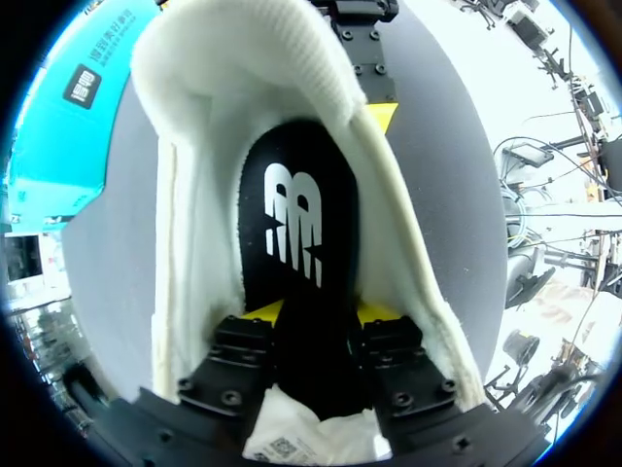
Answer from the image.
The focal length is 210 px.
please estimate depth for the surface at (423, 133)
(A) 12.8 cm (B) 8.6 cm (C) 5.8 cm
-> A
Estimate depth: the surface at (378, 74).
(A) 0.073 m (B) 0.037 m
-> A
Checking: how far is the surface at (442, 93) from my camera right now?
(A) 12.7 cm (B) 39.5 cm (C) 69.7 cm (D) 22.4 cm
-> A
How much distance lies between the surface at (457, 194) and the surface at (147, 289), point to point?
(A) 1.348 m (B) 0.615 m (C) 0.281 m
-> C
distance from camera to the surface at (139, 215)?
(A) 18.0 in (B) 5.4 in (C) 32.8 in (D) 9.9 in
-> B
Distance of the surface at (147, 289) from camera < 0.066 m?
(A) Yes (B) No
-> B
